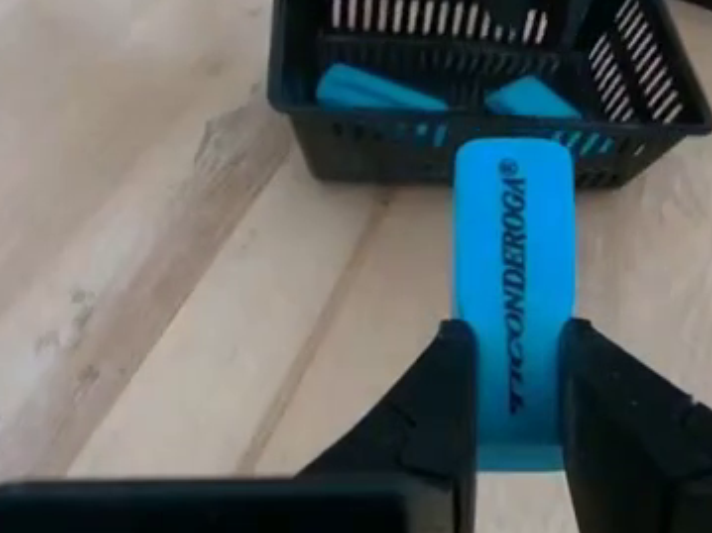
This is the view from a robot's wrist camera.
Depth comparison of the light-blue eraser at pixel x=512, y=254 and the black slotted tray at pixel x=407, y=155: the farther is the black slotted tray.
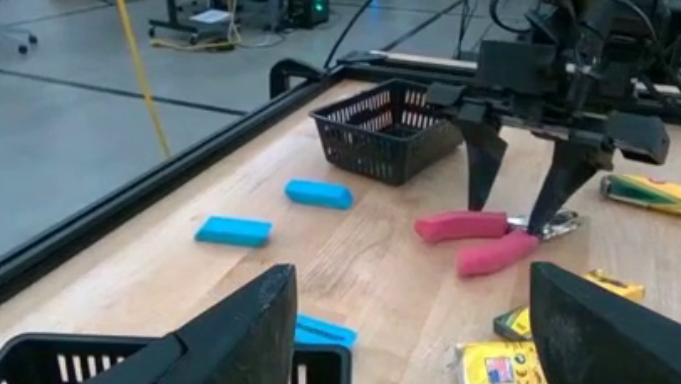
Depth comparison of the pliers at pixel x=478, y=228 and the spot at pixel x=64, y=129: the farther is the spot at pixel x=64, y=129.
